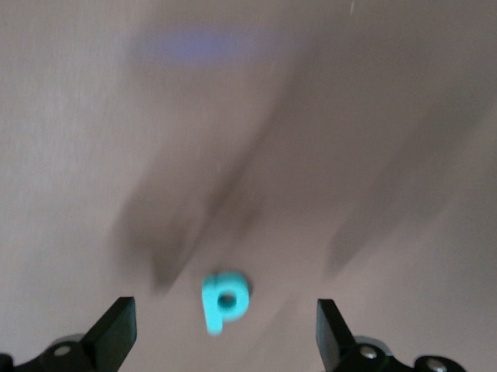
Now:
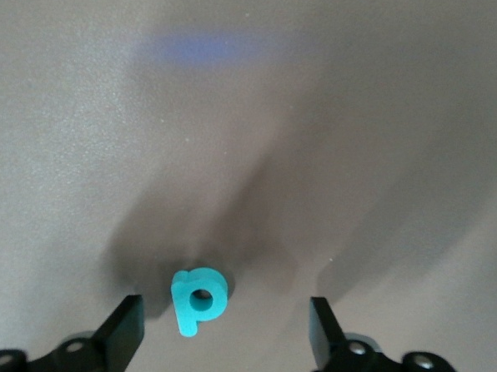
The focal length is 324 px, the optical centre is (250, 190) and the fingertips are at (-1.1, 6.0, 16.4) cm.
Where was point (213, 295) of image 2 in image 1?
[237, 299]
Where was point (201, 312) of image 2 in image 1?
[226, 312]
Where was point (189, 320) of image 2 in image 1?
[216, 320]
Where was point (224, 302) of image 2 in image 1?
[246, 302]
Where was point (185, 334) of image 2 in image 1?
[212, 332]
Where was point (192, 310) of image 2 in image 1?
[219, 312]
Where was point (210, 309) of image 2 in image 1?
[234, 309]
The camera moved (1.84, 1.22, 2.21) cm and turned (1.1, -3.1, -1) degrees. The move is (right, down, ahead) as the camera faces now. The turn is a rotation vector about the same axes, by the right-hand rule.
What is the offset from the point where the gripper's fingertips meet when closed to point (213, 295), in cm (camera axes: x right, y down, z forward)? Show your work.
In image 1: (237, 299)
Lens distortion: small
Without the rotation = (237, 299) rotated by (-1.1, 3.1, 1) degrees = (253, 306)
Shift in x = 253 - 213 = 40 px
Pixels from centre = 253 - 250 = 3 px
Depth = (focal length * move right - pixels from centre * move ahead) / shift = (324 * 1.84 - 3 * 2.21) / 40 = (596.16 - 6.63) / 40 = 589.53 / 40 = 14.7 cm
Right of the camera = (x - centre x) * depth / focal length = (213 - 250) * 14.7 / 324 = -1.7 cm
Down from the camera = (y - centre y) * depth / focal length = (295 - 190) * 14.7 / 324 = 4.8 cm
From the fingertips = (right, down, depth) - fingertips = (-1.7, 4.8, 14.7) - (-1.1, 6.0, 16.4) = (-0.6, -1.2, -1.7) cm
Is that point where the fingertips would close? maybe
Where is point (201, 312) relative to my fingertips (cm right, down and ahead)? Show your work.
In image 1: (226, 312)
Lens distortion: small
Without the rotation = (226, 312) rotated by (-1.1, 3.1, 1) degrees = (241, 319)
Shift in x = 241 - 201 = 40 px
Pixels from centre = 241 - 250 = -9 px
Depth = (focal length * move right - pixels from centre * move ahead) / shift = (324 * 1.84 - (-9) * 2.21) / 40 = (596.16 - (-19.89)) / 40 = 616.05 / 40 = 15.4 cm
Right of the camera = (x - centre x) * depth / focal length = (201 - 250) * 15.4 / 324 = -2.3 cm
Down from the camera = (y - centre y) * depth / focal length = (312 - 190) * 15.4 / 324 = 5.8 cm
From the fingertips = (right, down, depth) - fingertips = (-2.3, 5.8, 15.4) - (-1.1, 6.0, 16.4) = (-1.2, -0.2, -1.0) cm
Is that point where the fingertips would close? yes
